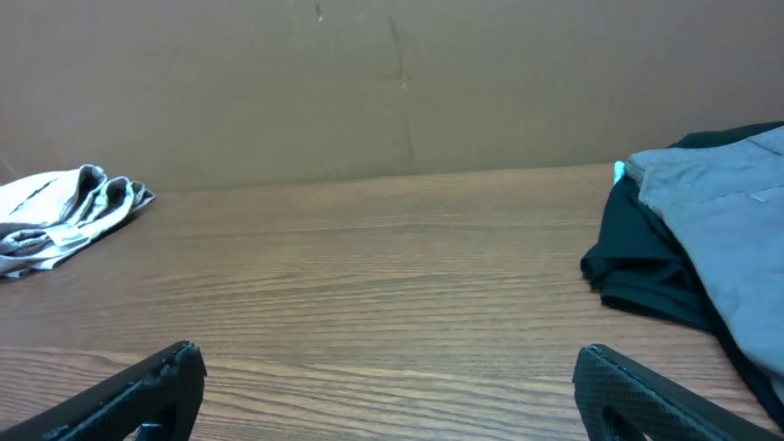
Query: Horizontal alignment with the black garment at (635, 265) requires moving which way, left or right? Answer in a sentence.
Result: I'm going with right.
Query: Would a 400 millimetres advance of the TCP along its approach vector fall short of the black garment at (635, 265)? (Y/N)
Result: N.
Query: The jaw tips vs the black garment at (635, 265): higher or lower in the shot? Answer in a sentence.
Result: The jaw tips are lower in the shot.
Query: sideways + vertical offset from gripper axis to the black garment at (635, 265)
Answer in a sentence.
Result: The gripper should go 209 millimetres to the right and 105 millimetres down.
